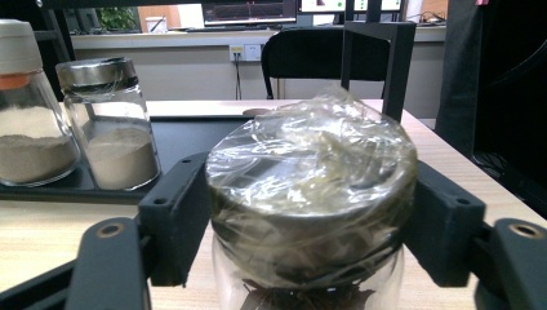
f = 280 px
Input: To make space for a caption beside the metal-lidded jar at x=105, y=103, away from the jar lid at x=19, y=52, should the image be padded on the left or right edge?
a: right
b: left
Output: a
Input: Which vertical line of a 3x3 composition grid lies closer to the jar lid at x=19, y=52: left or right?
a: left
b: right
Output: a
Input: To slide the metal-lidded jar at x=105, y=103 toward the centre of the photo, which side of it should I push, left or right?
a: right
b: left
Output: b
